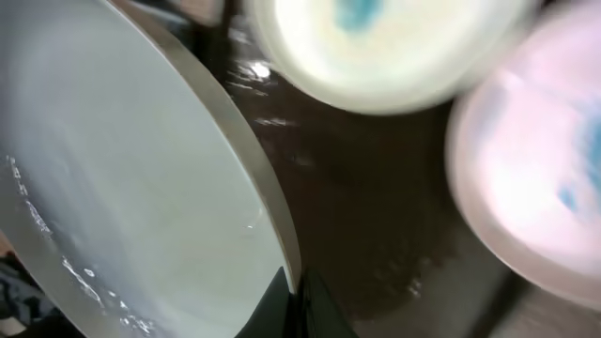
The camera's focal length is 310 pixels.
Quick one: depth of the surface at (x=319, y=29) in centimeters? Leave out the unit. 23.3
How much further away from here is the surface at (x=342, y=266) than the surface at (x=159, y=86) in centimeters? Leave out the unit. 18.0
Would you say the surface at (x=15, y=101) is behind the surface at (x=431, y=237), depth-wise, from the camera's view? Write 1 for yes and 0 for no. 0
What depth would a depth sensor at the camera report for the surface at (x=30, y=100) in centimeters? Leave out the unit. 11.7
